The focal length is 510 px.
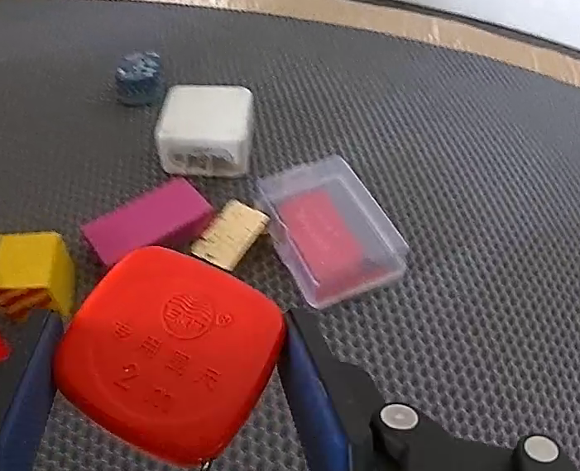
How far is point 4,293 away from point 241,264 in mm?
111

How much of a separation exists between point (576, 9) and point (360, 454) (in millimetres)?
474

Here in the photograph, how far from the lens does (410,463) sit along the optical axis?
74mm

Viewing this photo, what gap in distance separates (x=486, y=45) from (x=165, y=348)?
0.385 metres

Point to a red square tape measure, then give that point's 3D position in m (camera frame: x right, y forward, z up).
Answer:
(173,354), at (-0.024, 0.106, -0.026)

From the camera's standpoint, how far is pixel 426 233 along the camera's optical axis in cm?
26.5

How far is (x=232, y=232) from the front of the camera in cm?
23.2

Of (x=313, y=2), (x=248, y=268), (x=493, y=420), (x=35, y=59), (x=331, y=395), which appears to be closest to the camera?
(x=331, y=395)

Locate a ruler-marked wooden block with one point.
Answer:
[230, 236]

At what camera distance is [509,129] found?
323 millimetres

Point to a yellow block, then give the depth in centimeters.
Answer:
[30, 272], 19.8 centimeters

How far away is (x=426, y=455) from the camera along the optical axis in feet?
0.249

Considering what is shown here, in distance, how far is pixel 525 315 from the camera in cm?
23.6

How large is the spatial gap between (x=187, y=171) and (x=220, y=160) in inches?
0.82

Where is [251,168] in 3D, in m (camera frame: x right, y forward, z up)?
(-0.022, 0.289, 0.038)

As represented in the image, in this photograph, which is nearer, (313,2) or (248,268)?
(248,268)

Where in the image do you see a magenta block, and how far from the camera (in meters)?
[148, 220], 0.238 meters

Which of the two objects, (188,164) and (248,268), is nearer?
(248,268)

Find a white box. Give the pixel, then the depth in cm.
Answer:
[205,129], 26.4 cm

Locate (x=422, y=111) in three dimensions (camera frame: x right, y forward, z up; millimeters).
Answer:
(91, 328, 80)

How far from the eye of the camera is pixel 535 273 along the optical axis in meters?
0.252

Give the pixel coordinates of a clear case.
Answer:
(335, 228)

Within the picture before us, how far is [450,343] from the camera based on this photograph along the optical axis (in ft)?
0.739
